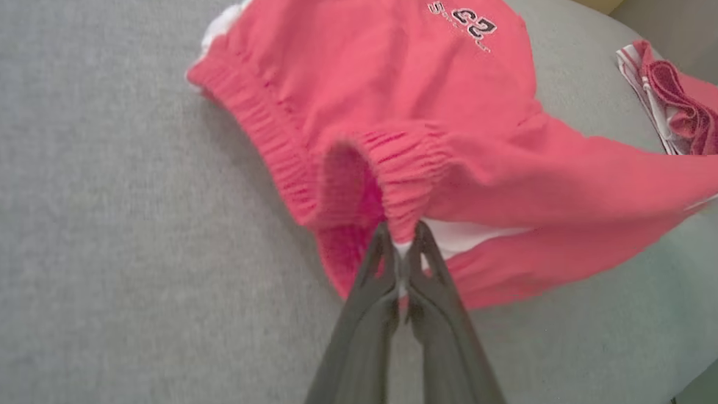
Does the spot at pixel (181, 337) appear closer to the camera than the spot at pixel (533, 348) in this picture? (yes/no)
yes
Does the spot at pixel (132, 384) appear closer to the camera than the spot at pixel (544, 332) in this picture? (yes/no)
yes
Does the spot at pixel (102, 398) appear closer to the camera than the spot at pixel (217, 105) in this picture? (yes/no)
yes
how far is it the spot at pixel (102, 398) to the spot at pixel (132, 384)
(in cm) Reply in plain English.
Straight-line distance, the spot at pixel (102, 398) to the spot at pixel (132, 384): 0.9 centimetres.
What distance separates the spot at pixel (544, 332) from the spot at pixel (217, 105)? (in cm) Reply in plain English.
The Euclidean distance from the spot at pixel (544, 332) to the spot at pixel (217, 105) measures 22.5 centimetres.
How far is the spot at pixel (9, 400) located from the spot at pixel (181, 337)? (in cm) Reply in plain English.
In the real scene, the spot at pixel (9, 400) and the spot at pixel (181, 337) are separated by 5.2 centimetres, point to point.
Depth reading at the spot at pixel (9, 400)? (in cm) Reply in plain English.
The distance between the camera and the spot at pixel (9, 400) comes out to 12.2 centimetres.
